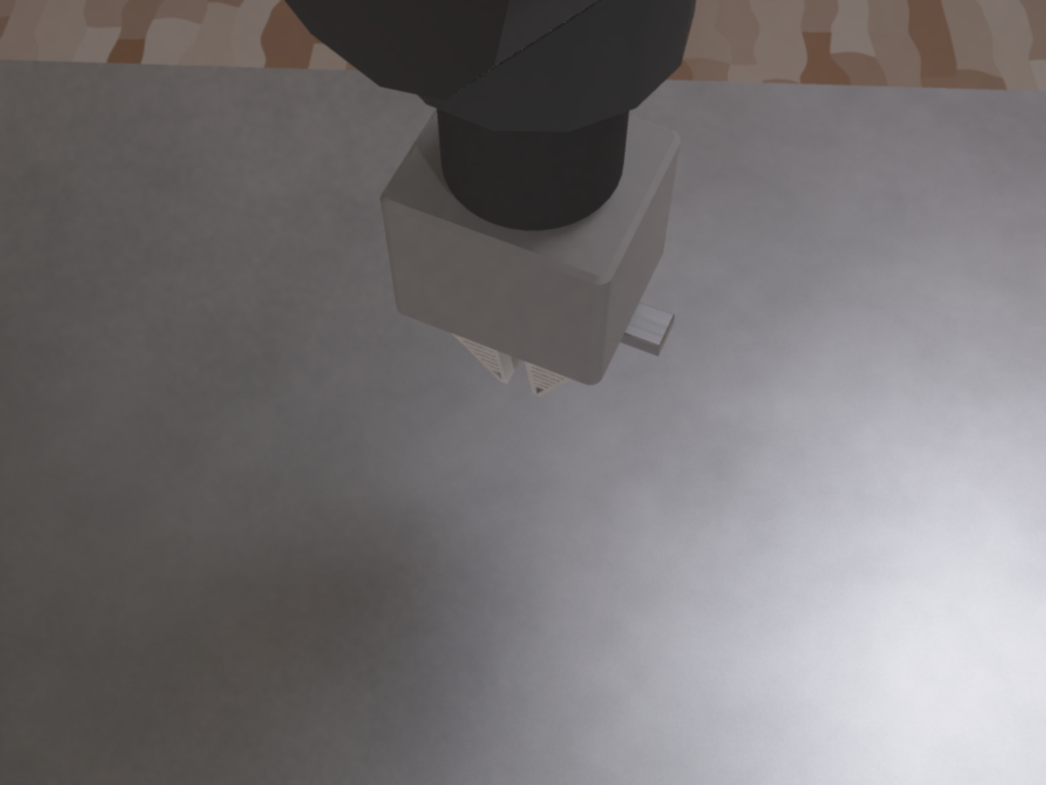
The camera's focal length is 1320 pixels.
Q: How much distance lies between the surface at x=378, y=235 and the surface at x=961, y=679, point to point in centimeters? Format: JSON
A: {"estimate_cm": 30.7}
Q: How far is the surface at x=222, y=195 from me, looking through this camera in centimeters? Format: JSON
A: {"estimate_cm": 60.7}
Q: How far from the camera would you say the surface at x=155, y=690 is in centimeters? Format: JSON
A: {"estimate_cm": 46.7}
